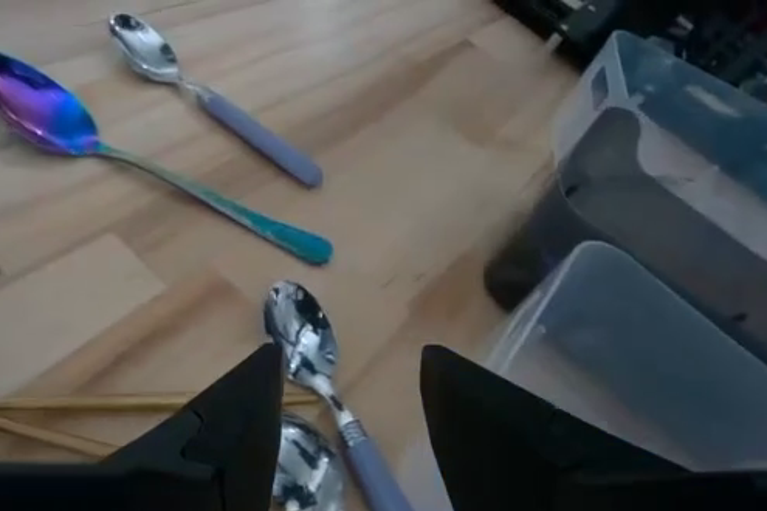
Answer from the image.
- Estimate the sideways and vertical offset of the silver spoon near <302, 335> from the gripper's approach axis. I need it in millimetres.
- 15 millimetres to the left; 49 millimetres down
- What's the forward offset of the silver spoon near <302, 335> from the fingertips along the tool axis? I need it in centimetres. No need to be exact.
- 12 centimetres
